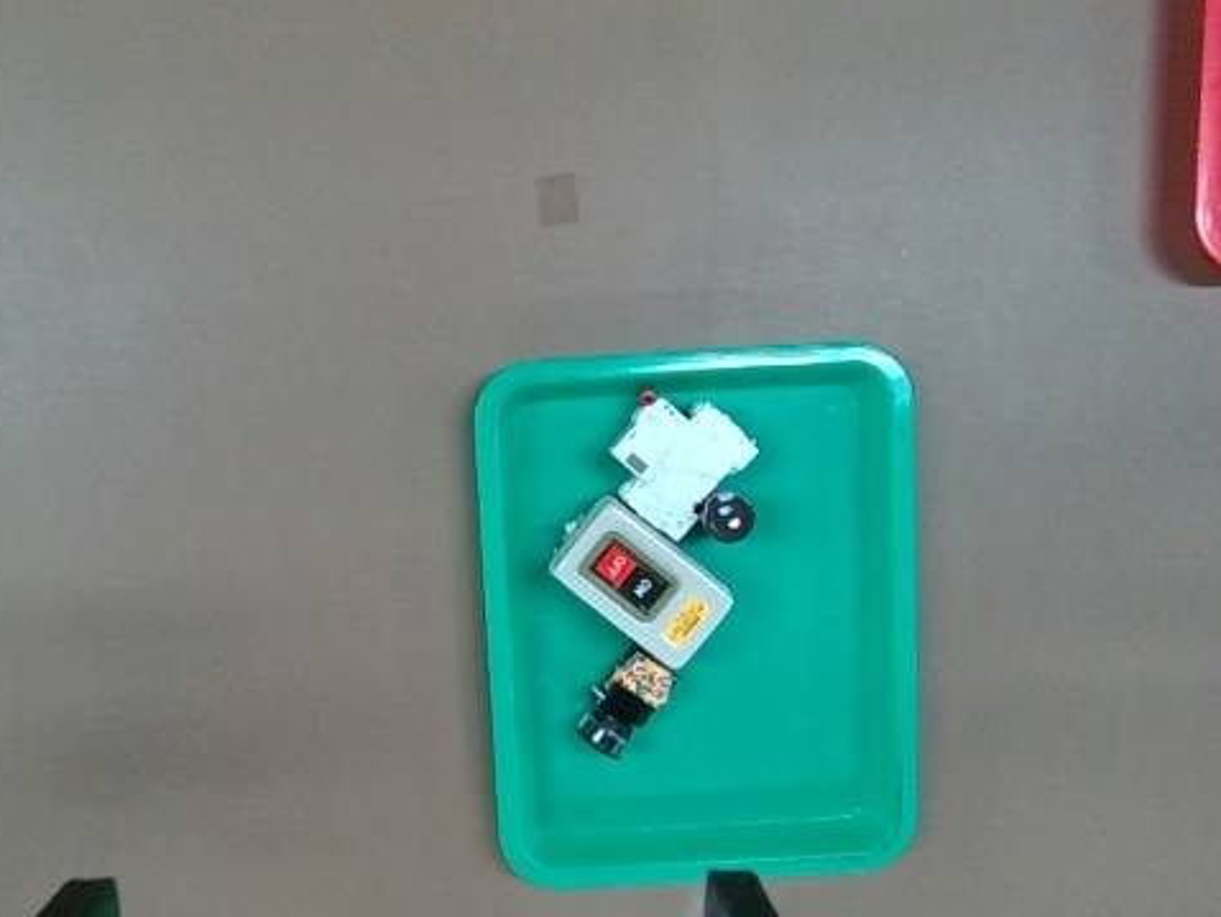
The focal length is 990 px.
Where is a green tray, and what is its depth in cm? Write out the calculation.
Location: (775, 765)
Opposite edges: (488, 628), (914, 603)
Apparent span = √((914 - 488)² + (628 - 603)²) = 427 px
Real span ≈ 26.4 cm
Depth = focal length · real span / apparent span = 990 · 26.4 / 427 = 61.2 cm
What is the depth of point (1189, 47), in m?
0.591
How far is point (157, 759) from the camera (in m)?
0.651
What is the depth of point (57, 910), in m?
0.137
